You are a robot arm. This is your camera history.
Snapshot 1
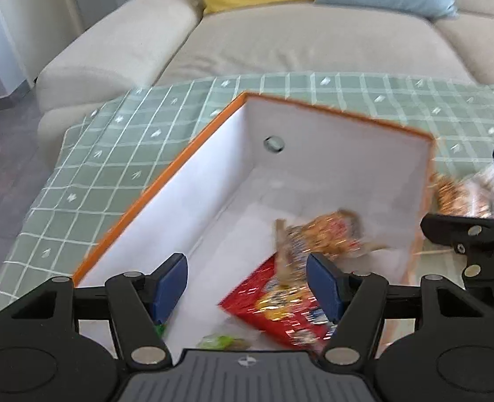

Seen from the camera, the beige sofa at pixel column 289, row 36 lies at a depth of 71 cm.
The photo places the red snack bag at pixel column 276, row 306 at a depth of 28 cm.
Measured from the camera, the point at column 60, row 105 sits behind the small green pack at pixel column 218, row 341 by 44 cm.
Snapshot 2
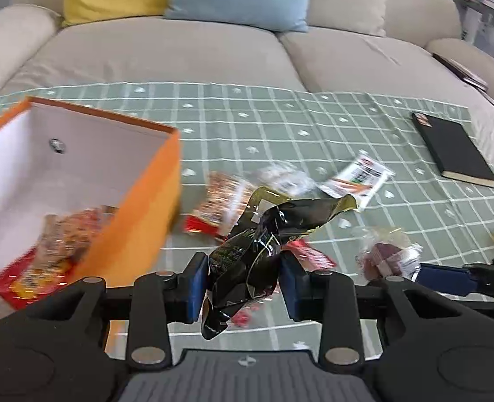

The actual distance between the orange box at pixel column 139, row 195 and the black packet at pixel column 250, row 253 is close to 15 cm.
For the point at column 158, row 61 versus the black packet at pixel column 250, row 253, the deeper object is the point at column 158, row 61.
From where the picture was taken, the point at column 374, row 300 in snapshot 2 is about 9 cm away.
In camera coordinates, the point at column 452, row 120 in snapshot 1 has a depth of 46 cm.
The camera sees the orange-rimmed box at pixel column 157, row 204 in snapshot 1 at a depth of 28 cm.
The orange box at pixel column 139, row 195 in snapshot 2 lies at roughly 26 cm from the camera.
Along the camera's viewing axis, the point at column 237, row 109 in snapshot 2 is 57 cm out.
